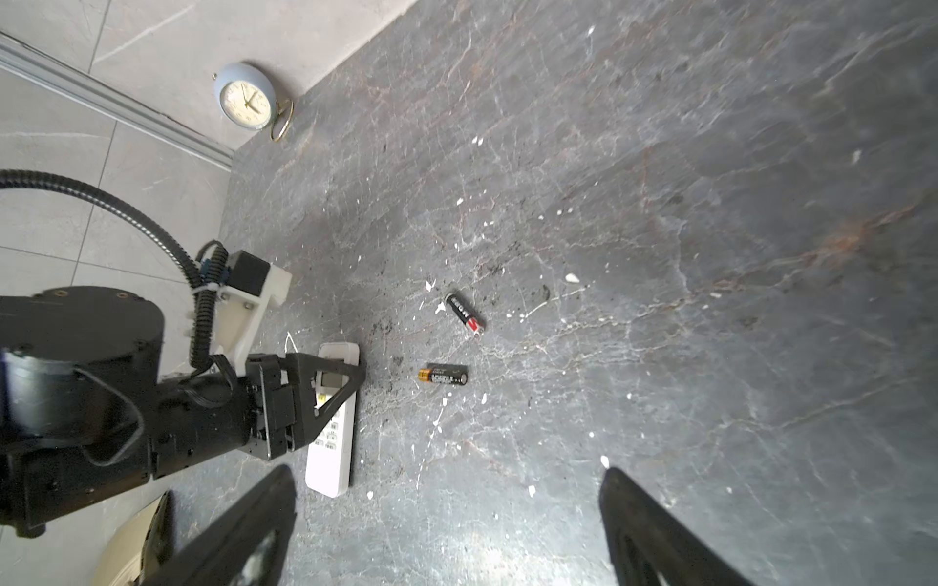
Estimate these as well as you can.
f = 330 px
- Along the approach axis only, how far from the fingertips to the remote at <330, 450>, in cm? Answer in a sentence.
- The axial distance from the jaws to the remote at <330, 450> is 15.7 cm.
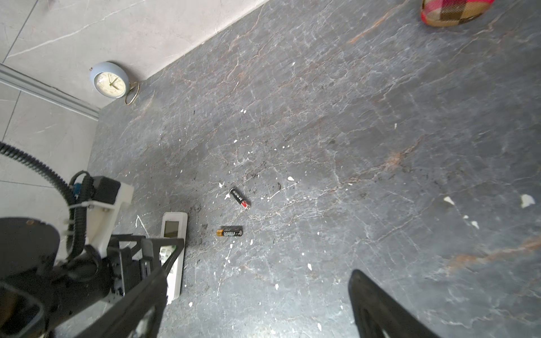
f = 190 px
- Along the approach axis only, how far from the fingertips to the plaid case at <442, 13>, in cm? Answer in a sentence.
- The axial distance from the jaws to the plaid case at <442, 13> is 18.3 cm.
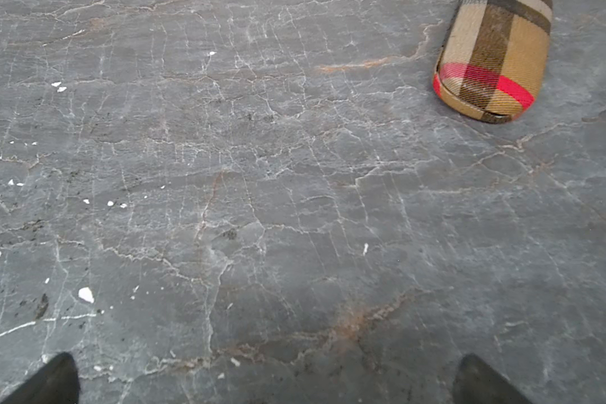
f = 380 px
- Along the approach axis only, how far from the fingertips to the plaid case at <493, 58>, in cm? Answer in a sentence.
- The axial distance from the jaws to the plaid case at <493, 58> is 16.9 cm.
